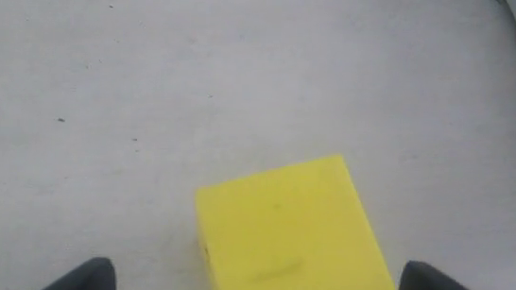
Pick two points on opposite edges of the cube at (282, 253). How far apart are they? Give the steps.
Physical size ≈ 6.2 cm
Edge pixels: (210, 275), (371, 228)
Size in pixels = sqrt((371 - 210)^2 + (275 - 228)^2) = 168 px
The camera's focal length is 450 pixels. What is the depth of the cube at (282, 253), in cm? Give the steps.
Distance = focal length * physical size / size in pixels = 450 * 6.2 / 168 = 16.6 cm
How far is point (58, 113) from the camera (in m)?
0.249
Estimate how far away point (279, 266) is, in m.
0.162
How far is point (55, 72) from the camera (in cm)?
26.0
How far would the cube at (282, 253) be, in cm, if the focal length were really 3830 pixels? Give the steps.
Distance = focal length * physical size / size in pixels = 3830 * 6.2 / 168 = 141.3 cm
